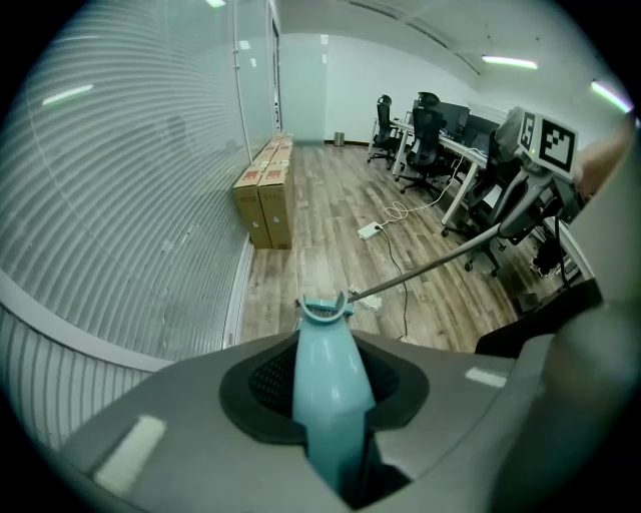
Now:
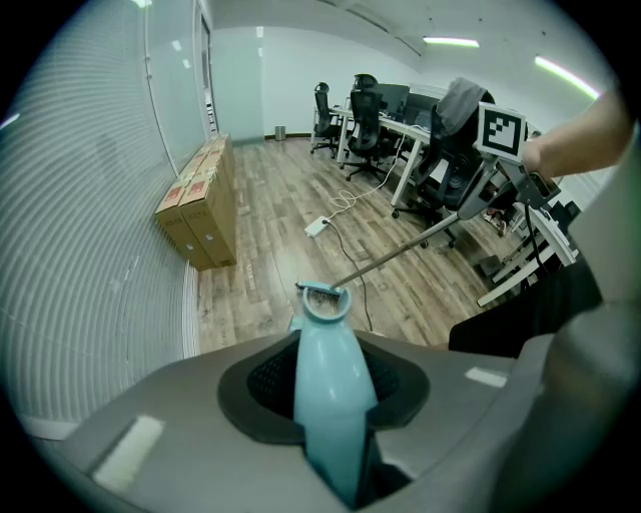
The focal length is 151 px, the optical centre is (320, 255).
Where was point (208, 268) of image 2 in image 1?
[266, 247]
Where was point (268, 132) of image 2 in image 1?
[328, 137]
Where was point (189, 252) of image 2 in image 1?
[253, 230]
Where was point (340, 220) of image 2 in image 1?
[391, 229]
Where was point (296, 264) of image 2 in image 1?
[346, 260]
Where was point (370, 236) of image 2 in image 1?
[417, 249]
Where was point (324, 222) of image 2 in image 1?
[376, 228]
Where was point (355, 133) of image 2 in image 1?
[414, 148]
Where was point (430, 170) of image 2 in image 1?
[483, 194]
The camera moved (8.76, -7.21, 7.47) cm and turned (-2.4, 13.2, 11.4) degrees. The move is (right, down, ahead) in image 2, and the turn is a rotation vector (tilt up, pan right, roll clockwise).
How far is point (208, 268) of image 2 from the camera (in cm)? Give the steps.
Same point in image 1: (266, 247)
Lens distortion: too large to triangulate
Depth by eye ≈ 80.0 cm
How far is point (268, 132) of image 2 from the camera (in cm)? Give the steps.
Same point in image 1: (328, 137)
Lens distortion: too large to triangulate
Depth by eye ≈ 270.5 cm
